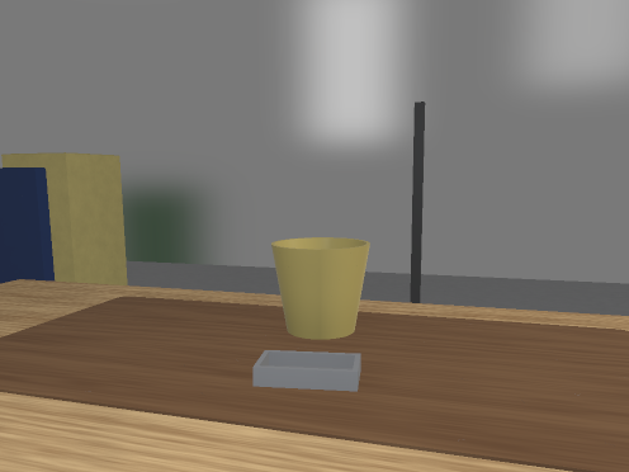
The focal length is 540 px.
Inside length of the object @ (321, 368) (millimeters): 65
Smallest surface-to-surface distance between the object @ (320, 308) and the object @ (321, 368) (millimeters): 72
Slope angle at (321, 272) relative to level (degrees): 81
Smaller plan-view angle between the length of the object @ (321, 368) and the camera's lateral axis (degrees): 8
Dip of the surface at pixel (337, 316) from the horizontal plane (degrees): 80
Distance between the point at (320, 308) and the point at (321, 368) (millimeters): 108
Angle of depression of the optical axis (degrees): 6
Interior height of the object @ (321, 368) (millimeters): 10
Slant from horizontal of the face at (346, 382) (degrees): 90
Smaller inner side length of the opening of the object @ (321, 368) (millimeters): 31
